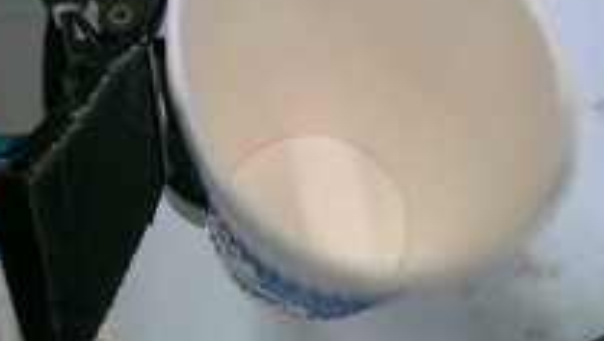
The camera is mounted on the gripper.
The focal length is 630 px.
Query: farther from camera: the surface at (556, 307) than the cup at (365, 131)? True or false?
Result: true
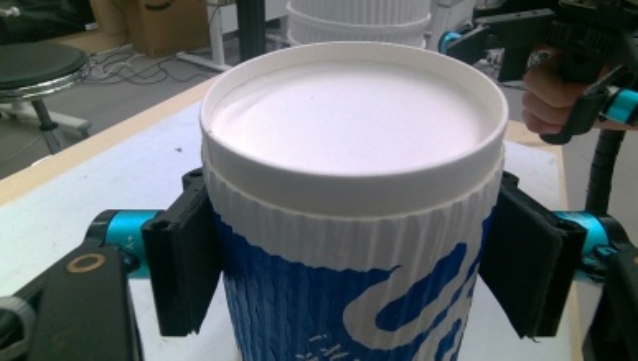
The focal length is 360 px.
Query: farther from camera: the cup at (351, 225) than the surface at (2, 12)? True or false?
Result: false
